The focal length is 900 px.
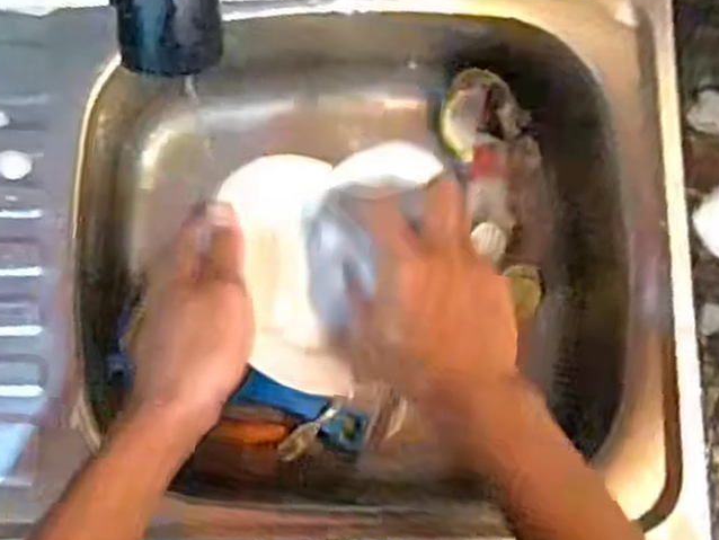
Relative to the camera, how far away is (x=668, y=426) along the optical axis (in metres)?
0.61

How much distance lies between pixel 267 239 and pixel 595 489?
0.23m

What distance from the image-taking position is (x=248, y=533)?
1.893ft

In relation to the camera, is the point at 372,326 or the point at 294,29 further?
the point at 294,29

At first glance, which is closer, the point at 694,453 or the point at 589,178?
the point at 694,453

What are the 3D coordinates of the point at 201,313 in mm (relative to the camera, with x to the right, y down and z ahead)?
(-85, 24, 478)

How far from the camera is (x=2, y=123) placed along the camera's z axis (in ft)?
1.98

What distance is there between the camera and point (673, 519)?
1.956ft

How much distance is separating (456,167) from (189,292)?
12.61 inches

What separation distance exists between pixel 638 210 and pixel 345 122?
23.6cm

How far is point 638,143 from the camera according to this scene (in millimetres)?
635

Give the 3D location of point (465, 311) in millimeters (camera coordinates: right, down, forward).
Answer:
(58, 24, 518)

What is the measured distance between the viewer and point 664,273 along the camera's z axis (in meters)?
0.62

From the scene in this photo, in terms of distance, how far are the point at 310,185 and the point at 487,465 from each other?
204 mm

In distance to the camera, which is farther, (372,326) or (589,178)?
(589,178)

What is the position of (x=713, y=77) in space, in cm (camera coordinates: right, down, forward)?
(23.1, -12.7, 64.4)

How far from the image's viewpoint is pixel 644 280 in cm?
63.5

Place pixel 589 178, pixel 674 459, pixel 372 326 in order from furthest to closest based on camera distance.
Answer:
pixel 589 178 → pixel 674 459 → pixel 372 326

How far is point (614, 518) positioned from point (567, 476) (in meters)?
0.03

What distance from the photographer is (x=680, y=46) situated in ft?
2.12

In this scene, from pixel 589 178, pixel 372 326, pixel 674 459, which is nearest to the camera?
pixel 372 326

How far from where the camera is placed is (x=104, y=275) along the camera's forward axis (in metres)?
0.68

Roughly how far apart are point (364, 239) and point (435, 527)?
7.51 inches
